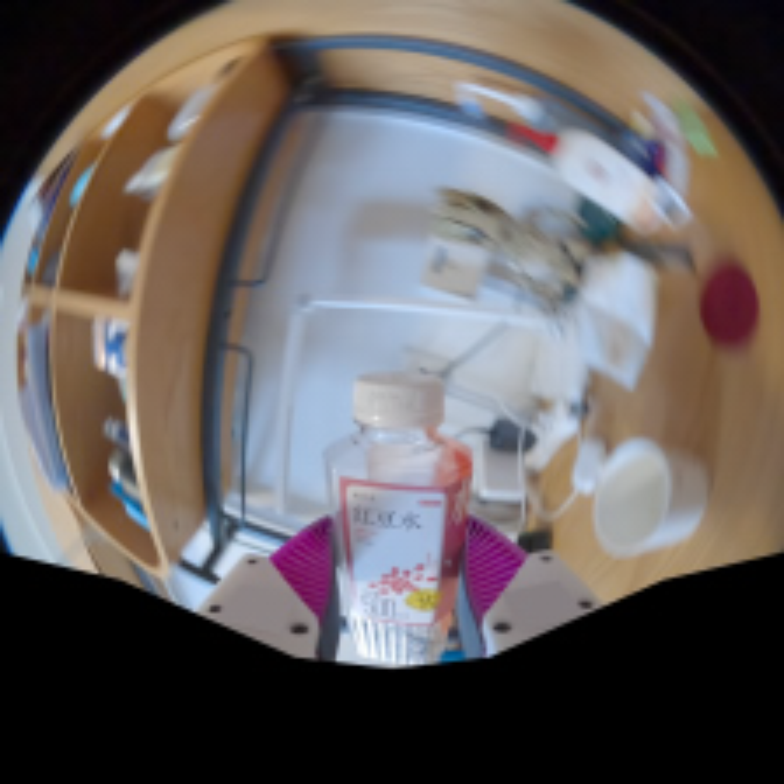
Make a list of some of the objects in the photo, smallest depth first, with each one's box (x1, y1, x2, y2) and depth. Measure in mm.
wooden shelf: [130, 46, 287, 560]; 232 mm
black power adapter: [490, 420, 536, 452]; 394 mm

